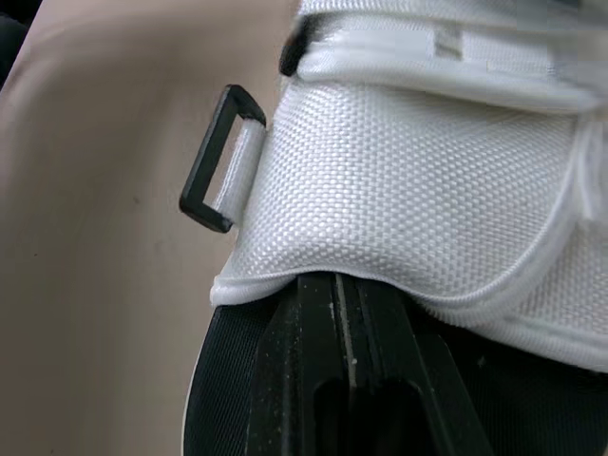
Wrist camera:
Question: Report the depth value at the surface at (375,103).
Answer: Somewhere near 0.075 m.

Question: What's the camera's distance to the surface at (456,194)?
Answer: Estimated at 0.071 m.

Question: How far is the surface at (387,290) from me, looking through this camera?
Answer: Looks like 0.067 m.

